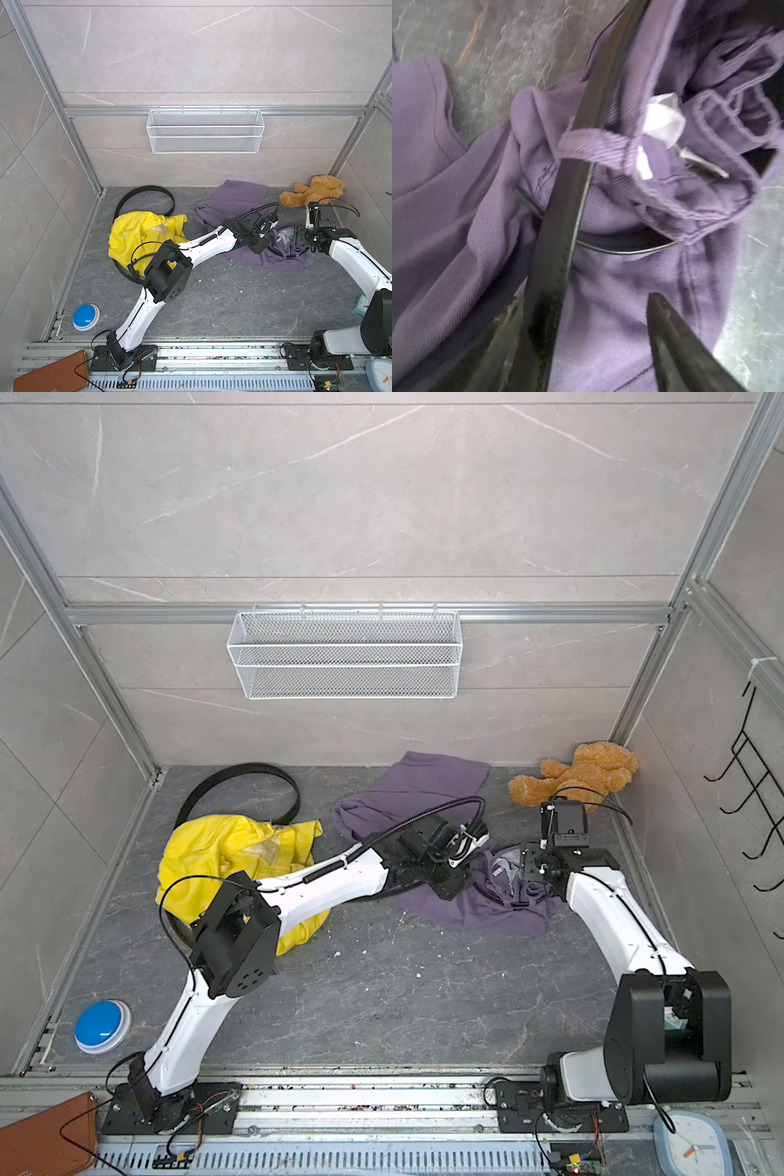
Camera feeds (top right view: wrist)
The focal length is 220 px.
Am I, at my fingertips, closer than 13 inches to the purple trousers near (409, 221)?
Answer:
yes
